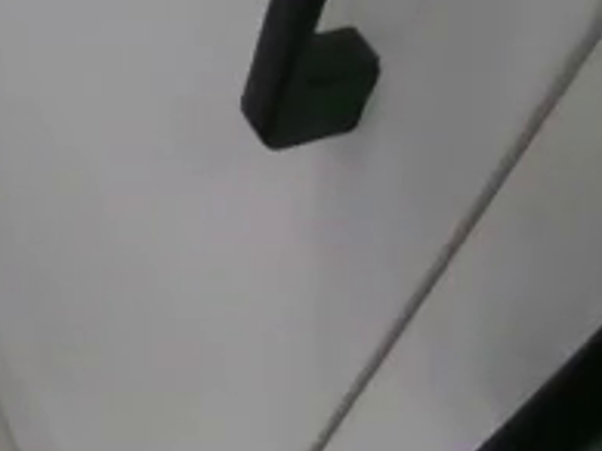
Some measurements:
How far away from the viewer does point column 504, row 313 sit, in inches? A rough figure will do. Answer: ~7 in
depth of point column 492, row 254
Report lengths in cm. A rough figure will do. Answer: ~18 cm
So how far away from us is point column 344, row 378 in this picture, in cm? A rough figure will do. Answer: ~24 cm
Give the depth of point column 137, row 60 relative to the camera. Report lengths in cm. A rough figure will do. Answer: ~30 cm
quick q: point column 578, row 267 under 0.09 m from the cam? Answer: no
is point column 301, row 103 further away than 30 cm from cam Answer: no
